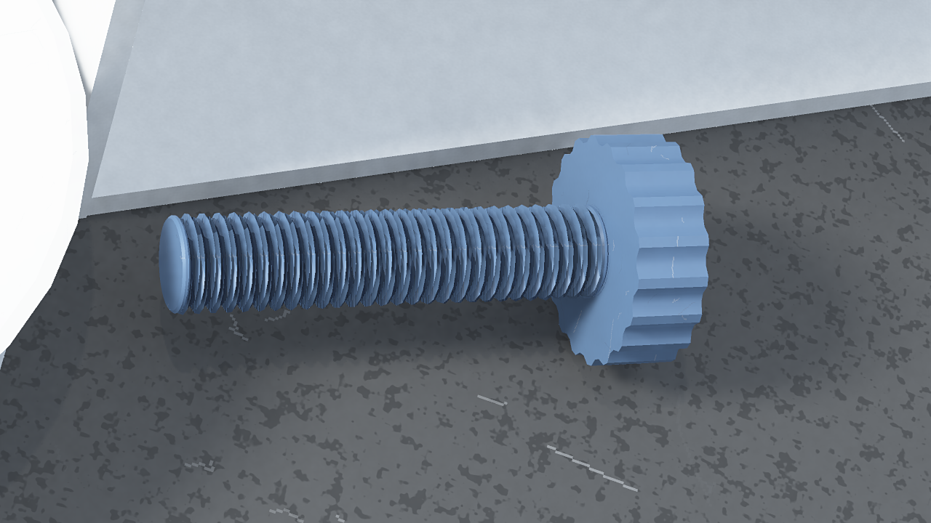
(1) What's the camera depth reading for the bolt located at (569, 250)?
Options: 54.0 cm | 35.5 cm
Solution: 54.0 cm
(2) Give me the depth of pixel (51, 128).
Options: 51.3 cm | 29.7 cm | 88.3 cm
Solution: 51.3 cm
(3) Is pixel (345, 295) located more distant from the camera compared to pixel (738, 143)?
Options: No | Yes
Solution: No
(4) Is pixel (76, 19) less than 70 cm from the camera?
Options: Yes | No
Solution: Yes
